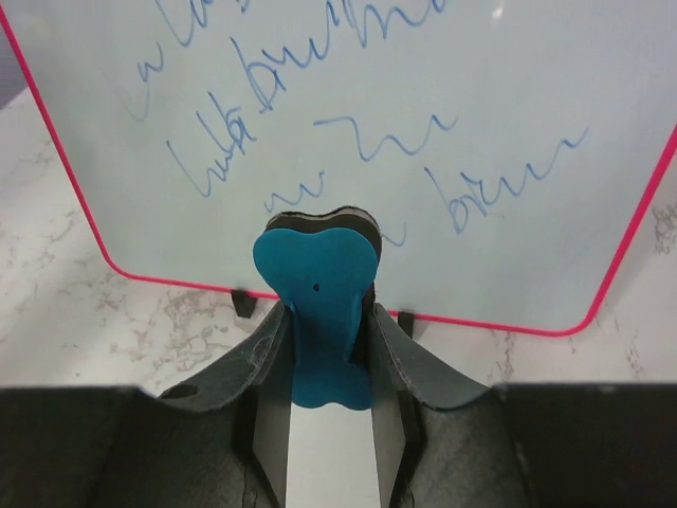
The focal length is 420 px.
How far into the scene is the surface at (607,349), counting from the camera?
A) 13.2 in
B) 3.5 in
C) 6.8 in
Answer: A
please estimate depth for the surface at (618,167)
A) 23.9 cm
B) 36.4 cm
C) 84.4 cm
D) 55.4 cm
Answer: A
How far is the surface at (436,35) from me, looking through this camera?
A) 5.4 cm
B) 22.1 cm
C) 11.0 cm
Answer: B
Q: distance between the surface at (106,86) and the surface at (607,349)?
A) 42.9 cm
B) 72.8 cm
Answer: A
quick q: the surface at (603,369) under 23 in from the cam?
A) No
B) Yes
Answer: B
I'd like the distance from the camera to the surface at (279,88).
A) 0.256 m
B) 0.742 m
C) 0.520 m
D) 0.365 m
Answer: A
